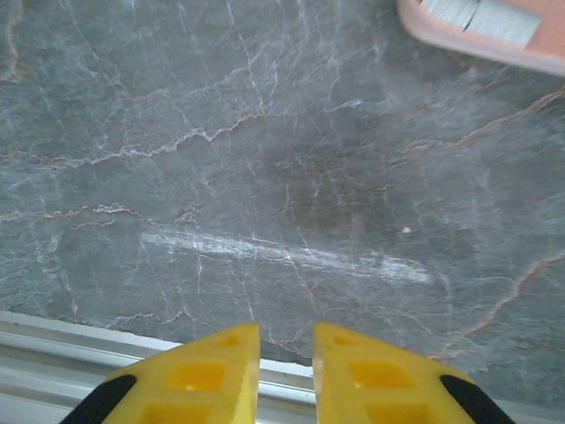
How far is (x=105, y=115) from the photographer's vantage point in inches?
5.99

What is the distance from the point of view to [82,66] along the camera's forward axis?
148 millimetres

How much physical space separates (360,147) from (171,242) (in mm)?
96

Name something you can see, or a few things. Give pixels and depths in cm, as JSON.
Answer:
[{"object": "salmon-pink tray", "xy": [458, 40], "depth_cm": 12.3}, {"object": "metal rail", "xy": [53, 340], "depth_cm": 18.8}]

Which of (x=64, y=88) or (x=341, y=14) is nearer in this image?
(x=341, y=14)

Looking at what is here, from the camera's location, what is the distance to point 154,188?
157 millimetres

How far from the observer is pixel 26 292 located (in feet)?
0.604

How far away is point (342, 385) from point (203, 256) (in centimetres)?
11.3

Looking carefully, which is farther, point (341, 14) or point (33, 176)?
point (33, 176)

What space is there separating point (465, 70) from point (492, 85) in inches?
0.44

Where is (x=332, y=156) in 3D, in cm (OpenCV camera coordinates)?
(1.9, -2.1, 14.2)

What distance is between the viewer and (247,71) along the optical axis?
138 mm

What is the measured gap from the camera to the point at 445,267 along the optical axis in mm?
146

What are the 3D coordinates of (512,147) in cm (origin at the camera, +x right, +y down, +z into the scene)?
(8.6, -2.4, 13.0)

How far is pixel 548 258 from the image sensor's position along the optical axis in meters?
0.138

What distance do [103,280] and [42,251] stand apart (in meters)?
0.035

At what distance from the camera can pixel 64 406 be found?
198 mm

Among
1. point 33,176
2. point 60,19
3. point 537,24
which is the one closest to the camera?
point 537,24
